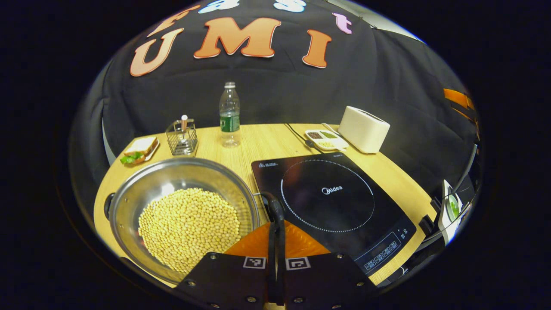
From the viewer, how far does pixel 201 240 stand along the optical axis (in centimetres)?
15.6

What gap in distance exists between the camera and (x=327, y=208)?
0.20 metres

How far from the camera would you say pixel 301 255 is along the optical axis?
7.1 centimetres

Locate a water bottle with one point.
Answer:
[229, 115]

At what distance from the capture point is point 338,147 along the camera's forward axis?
0.46 meters

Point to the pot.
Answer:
(129, 203)

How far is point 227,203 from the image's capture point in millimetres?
232

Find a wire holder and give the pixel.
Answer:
(182, 137)

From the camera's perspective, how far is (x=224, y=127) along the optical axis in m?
0.39

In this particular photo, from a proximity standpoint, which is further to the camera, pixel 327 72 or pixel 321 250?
pixel 327 72

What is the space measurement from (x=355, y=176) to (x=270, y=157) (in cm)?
24.3

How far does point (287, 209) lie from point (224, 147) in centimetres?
32.4

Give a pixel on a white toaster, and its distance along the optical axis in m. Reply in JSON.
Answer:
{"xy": [363, 129], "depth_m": 0.435}

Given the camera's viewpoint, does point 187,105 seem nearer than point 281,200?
No

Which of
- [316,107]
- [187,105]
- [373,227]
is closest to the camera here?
[373,227]

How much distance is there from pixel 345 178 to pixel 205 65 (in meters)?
0.71

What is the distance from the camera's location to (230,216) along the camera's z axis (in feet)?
0.69

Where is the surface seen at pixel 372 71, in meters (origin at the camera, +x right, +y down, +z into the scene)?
(0.599, -0.606, 0.519)

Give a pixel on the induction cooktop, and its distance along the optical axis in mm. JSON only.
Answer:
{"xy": [335, 207], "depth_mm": 204}

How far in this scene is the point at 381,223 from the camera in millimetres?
165

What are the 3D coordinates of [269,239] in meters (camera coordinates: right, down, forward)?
(-0.005, 0.077, 0.096)

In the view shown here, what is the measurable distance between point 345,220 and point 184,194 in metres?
0.30

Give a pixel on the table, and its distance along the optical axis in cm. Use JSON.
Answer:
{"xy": [258, 144], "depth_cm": 46.8}
